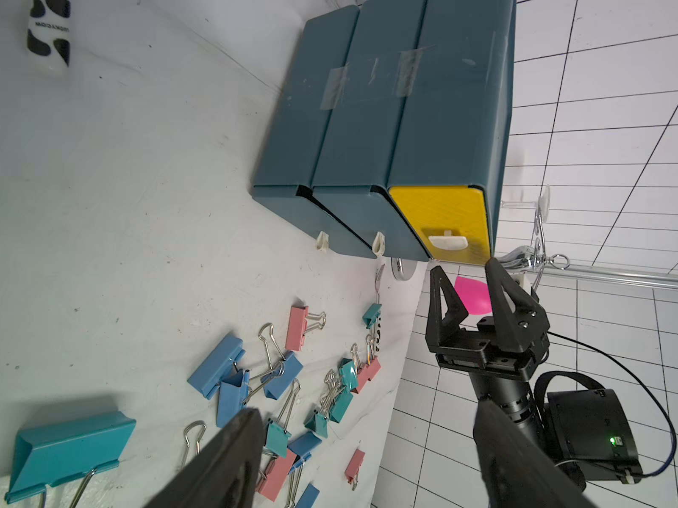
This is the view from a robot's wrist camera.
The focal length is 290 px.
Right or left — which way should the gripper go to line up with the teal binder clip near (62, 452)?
left
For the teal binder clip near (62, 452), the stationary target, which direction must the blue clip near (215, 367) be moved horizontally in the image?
left
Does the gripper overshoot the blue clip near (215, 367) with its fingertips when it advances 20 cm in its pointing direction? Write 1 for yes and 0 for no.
1
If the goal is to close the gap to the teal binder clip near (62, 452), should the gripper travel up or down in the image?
down
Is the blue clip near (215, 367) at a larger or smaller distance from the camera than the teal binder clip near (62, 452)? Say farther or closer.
farther
